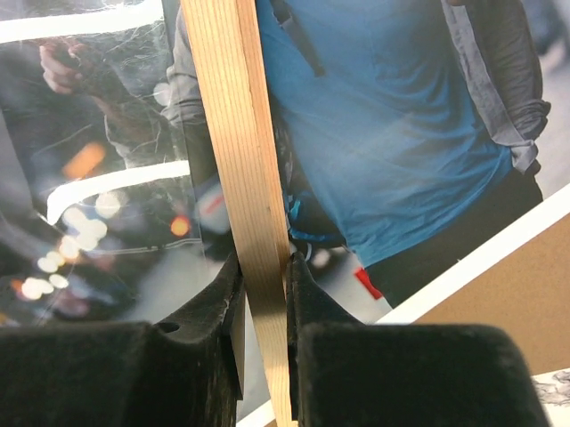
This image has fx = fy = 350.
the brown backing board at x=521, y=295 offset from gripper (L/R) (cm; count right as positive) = 13
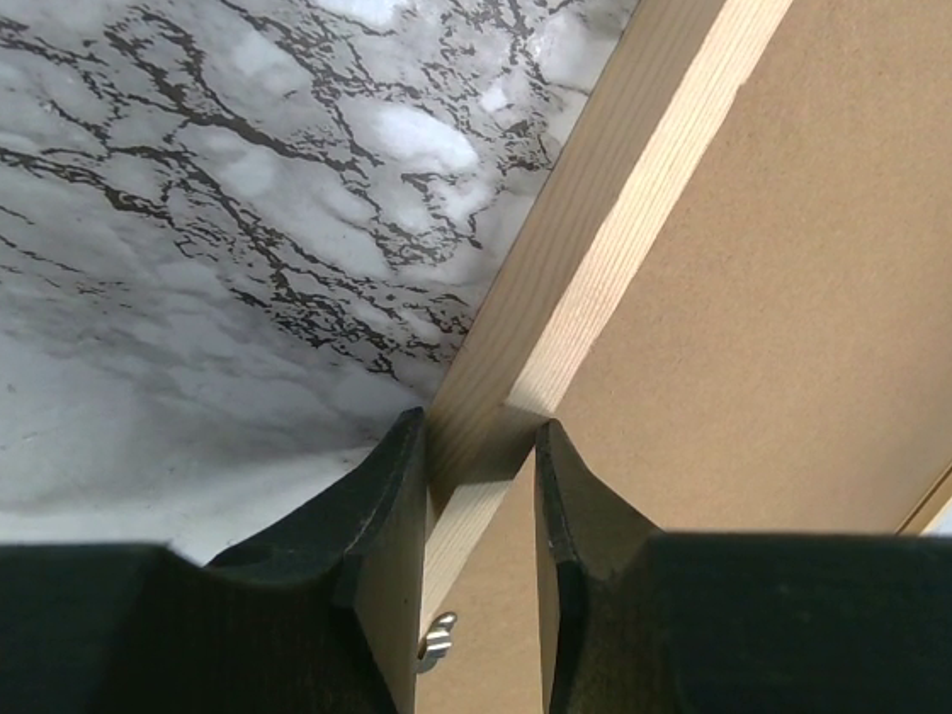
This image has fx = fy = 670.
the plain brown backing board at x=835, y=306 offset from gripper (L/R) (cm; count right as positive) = 11
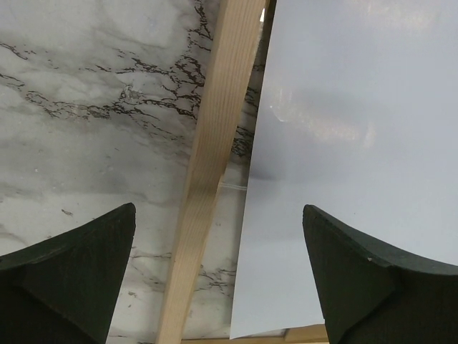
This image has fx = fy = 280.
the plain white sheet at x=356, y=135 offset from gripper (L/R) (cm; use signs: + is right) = 8
